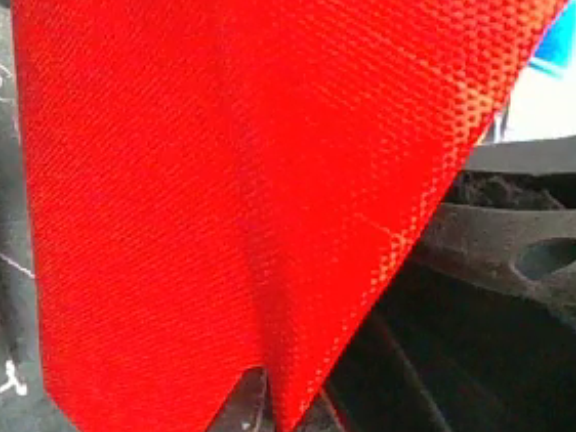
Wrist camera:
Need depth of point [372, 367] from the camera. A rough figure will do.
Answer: 0.13 meters
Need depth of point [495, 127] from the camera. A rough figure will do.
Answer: 0.40 meters
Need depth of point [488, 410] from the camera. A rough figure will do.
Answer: 0.12 meters
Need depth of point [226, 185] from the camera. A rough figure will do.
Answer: 0.12 meters
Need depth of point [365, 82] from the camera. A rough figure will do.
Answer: 0.10 meters
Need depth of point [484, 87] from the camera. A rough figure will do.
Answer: 0.09 meters
